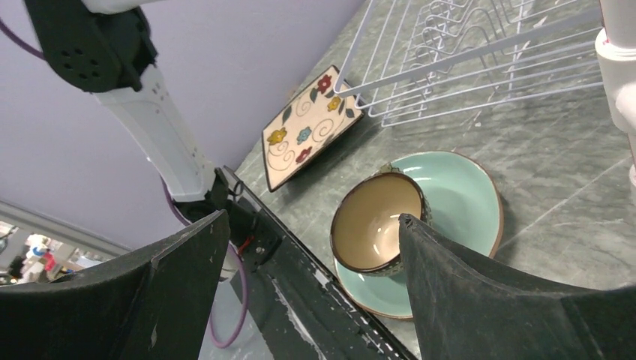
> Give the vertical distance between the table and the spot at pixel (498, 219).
Its height is 2.3 centimeters.
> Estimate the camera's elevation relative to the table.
The camera is at 31.4 centimeters.
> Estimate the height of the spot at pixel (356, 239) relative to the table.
It's 4.2 centimeters up.
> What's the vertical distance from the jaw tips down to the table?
The drop is 22.2 centimeters.
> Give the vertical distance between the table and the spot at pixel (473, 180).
It's 1.8 centimeters up.
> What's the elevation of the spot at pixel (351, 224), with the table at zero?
It's 5.1 centimeters up.
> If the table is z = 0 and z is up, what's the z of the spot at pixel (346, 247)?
It's 5.3 centimeters up.
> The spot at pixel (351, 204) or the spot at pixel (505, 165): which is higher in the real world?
It's the spot at pixel (351, 204).
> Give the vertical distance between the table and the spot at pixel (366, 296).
Its height is 1.6 centimeters.
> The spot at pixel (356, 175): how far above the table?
Its height is 0.0 centimeters.
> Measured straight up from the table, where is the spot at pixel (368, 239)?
It's 2.7 centimeters up.
